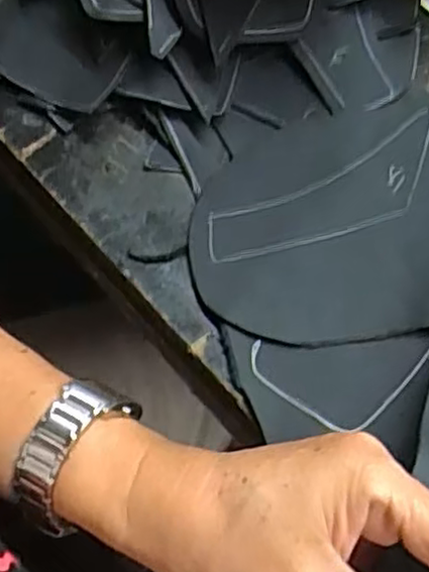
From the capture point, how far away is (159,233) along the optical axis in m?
0.347

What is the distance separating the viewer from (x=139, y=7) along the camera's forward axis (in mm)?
353

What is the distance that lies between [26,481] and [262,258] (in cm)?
14.1

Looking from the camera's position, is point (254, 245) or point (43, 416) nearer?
point (43, 416)

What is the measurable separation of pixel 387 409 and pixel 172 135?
0.168 metres

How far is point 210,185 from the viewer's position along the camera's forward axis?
0.351 metres

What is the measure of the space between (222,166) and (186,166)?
0.018 meters

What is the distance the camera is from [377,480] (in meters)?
0.236

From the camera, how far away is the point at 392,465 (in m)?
0.241

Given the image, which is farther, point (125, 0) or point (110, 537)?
point (125, 0)

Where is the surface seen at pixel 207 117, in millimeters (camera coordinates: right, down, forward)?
(-3, -83, 354)

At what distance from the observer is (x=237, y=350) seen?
0.320m

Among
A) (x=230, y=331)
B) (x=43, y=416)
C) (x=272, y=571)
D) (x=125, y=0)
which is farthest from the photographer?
(x=125, y=0)

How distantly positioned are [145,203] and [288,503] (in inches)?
6.85

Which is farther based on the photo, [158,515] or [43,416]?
[43,416]

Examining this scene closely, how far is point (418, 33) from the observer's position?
0.380m

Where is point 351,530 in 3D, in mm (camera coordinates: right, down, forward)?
(45, 79, 235)

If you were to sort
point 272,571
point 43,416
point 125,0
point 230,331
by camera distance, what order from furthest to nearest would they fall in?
1. point 125,0
2. point 230,331
3. point 43,416
4. point 272,571

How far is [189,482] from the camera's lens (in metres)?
0.245

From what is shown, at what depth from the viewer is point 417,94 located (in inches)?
14.37

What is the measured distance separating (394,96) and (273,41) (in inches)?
2.68

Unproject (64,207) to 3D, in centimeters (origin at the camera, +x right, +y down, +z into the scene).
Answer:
(-7.2, -3.8, 35.1)
